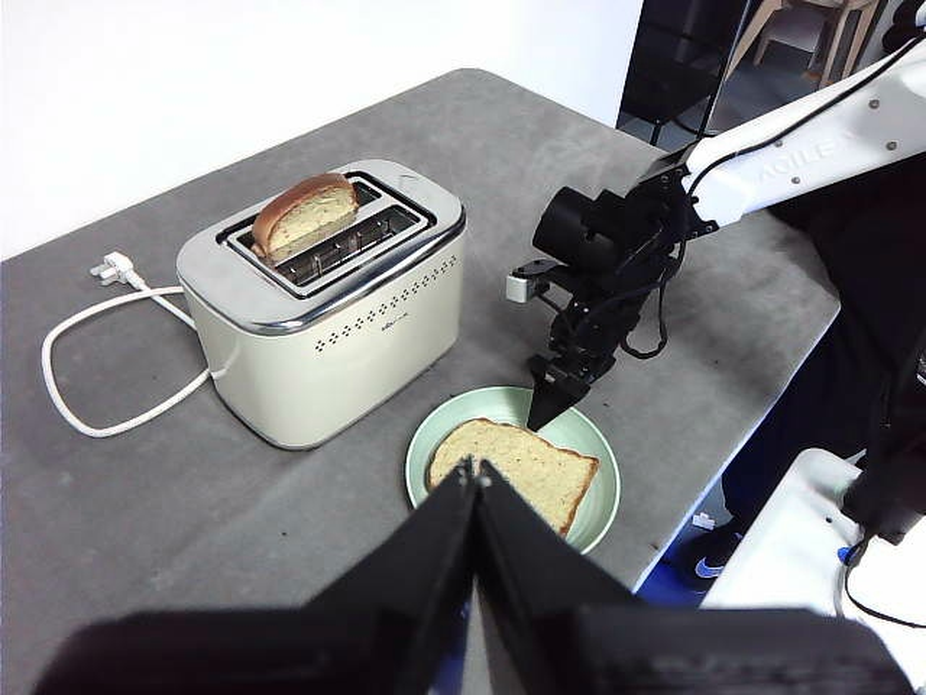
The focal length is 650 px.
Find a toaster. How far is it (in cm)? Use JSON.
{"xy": [313, 336], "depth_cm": 51.9}
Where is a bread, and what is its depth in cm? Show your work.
Pixel: (551, 477)
Endpoints: (440, 445), (583, 496)
Size in pixels = √((583 - 440)² + (496 - 445)²) = 152 px
Actual size ≈ 14.2 cm
Distance = focal length · actual size / size in pixels = 650 · 14.2 / 152 = 60.7 cm
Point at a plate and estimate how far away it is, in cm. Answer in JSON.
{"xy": [502, 404], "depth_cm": 67.9}
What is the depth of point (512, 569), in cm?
8.7
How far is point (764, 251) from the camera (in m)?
0.896
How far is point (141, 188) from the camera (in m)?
0.874
